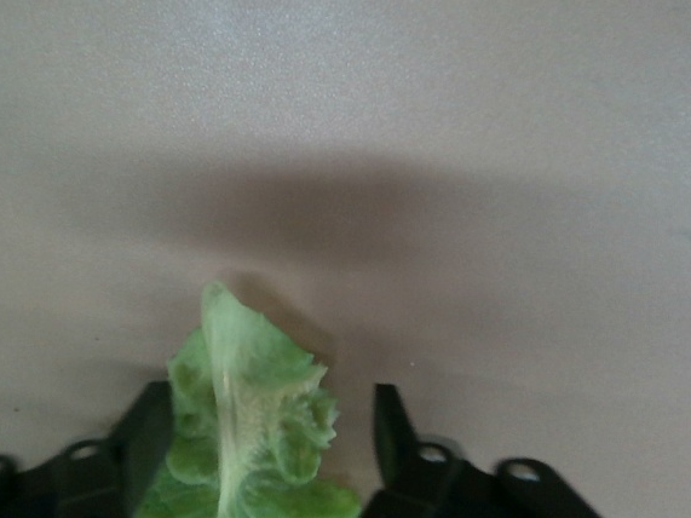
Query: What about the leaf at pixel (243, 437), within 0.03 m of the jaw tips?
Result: yep
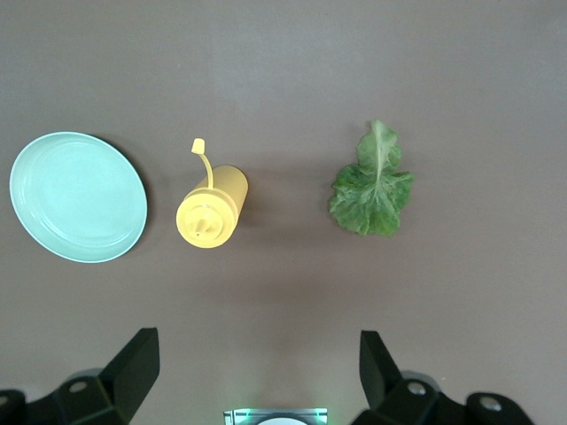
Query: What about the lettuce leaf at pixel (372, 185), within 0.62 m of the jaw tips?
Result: yep
